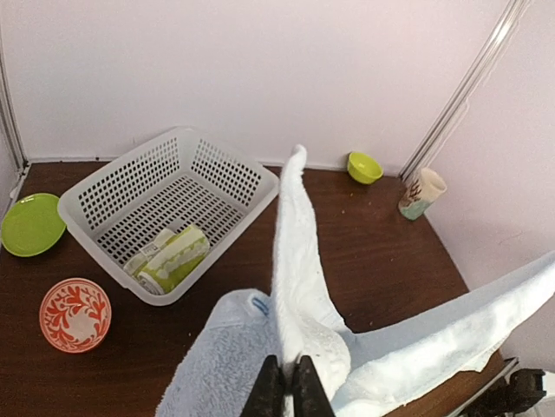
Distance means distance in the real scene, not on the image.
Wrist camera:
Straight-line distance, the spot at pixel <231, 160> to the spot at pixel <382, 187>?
20.2 in
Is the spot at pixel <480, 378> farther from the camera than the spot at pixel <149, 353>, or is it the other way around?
The spot at pixel <480, 378>
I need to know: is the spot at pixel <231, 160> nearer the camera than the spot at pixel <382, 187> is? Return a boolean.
True
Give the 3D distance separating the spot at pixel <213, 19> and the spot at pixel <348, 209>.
21.6 in
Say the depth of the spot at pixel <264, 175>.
22.4 in
